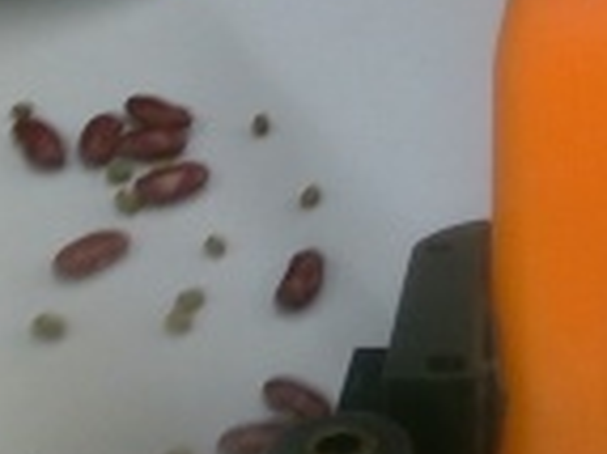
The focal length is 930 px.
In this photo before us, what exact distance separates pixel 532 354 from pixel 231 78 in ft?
0.578

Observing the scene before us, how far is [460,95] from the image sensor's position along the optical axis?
9.55 inches

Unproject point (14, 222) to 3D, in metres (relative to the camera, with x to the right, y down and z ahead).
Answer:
(-0.059, -0.001, 0.212)

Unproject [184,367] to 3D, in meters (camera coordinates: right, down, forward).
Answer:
(-0.022, 0.027, 0.188)

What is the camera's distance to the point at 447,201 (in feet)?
0.716

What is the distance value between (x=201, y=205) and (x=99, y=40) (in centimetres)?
6.4

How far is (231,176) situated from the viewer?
0.222m

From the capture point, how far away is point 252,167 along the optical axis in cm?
22.4

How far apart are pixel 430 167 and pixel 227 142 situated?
4.9cm

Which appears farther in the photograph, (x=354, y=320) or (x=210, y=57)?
(x=210, y=57)

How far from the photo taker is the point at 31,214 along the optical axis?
8.43 inches

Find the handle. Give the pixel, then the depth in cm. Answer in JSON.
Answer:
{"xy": [596, 265], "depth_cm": 7.8}

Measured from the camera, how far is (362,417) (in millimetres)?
74

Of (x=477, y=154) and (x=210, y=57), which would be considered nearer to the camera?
(x=477, y=154)

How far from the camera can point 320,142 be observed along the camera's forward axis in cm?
23.1

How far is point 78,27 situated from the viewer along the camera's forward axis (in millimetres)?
257

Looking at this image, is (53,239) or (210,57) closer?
(53,239)

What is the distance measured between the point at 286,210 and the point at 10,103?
0.072m
